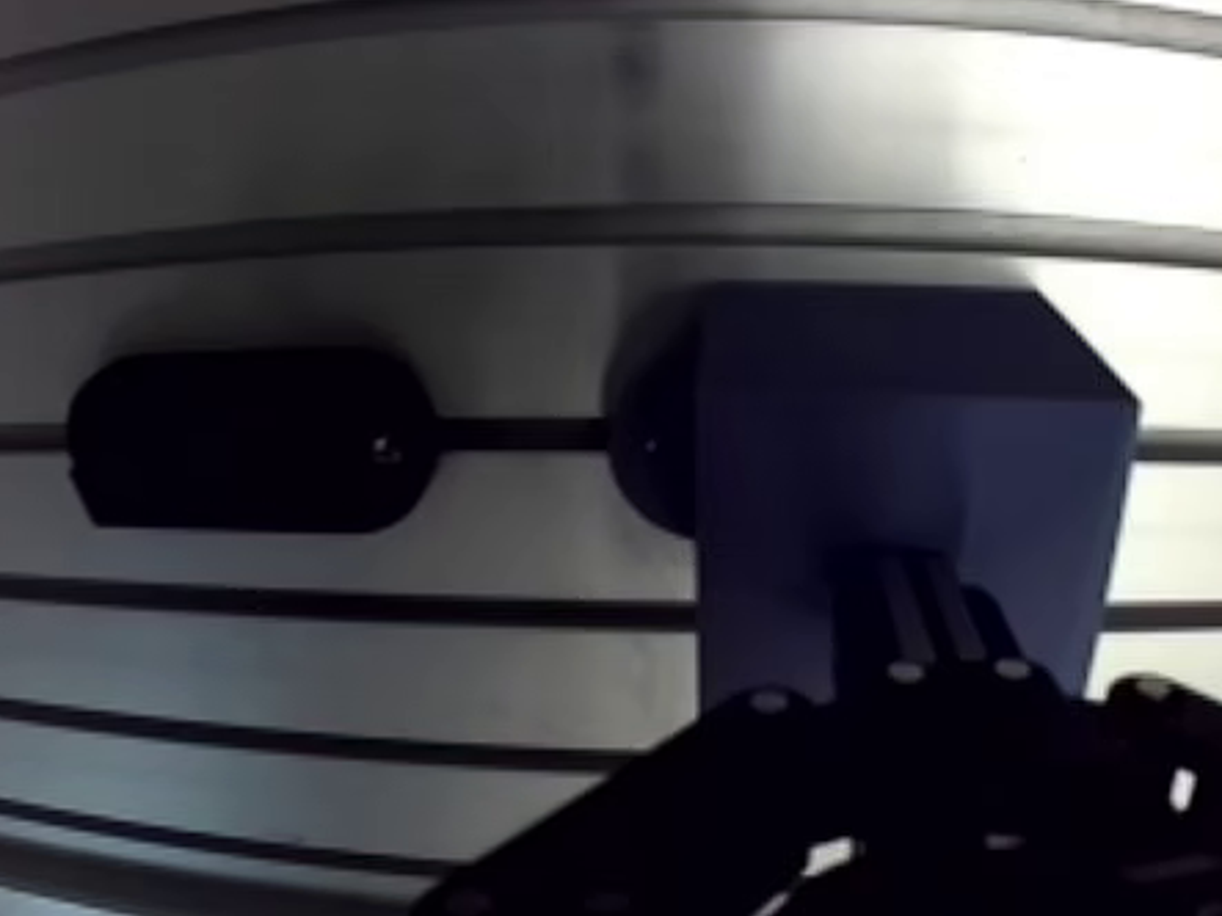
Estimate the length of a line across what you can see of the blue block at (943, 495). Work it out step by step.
Actual size ~ 7.4 cm
Edges: (696, 495), (1124, 495)
Size in the image = 1124 - 696 = 428 px
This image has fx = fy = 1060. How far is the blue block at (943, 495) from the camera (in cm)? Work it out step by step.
Distance = focal length * actual size / size in the image = 1060 * 7.4 / 428 = 18.3 cm
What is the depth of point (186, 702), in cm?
28.9
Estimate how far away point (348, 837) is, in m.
0.311
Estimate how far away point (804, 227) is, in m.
0.228
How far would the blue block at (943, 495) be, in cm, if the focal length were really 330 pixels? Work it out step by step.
Distance = focal length * actual size / size in the image = 330 * 7.4 / 428 = 5.7 cm
